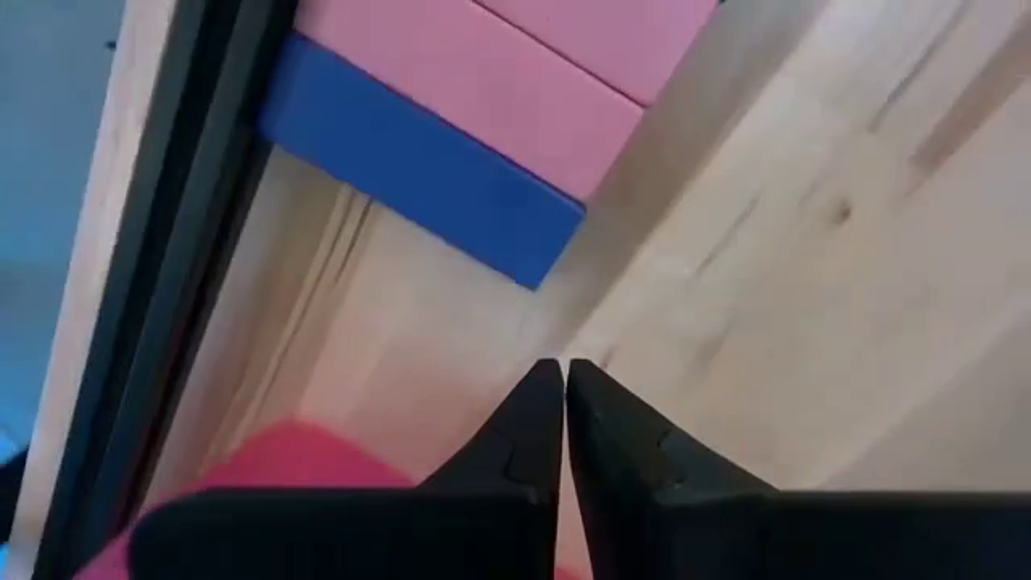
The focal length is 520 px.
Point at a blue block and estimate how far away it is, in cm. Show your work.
Position in the image: (339, 120)
Edges: (274, 81), (562, 246)
Size in the image = √((562 − 274)² + (246 − 81)²) = 332 px
Real size ≈ 7.3 cm
Distance = focal length × real size ÷ size in the image = 520 × 7.3 ÷ 332 = 11.4 cm
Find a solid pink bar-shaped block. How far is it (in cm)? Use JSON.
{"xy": [438, 49], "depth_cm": 10.7}
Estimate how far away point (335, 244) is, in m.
0.144
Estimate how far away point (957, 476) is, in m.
0.146
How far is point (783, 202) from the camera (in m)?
0.124
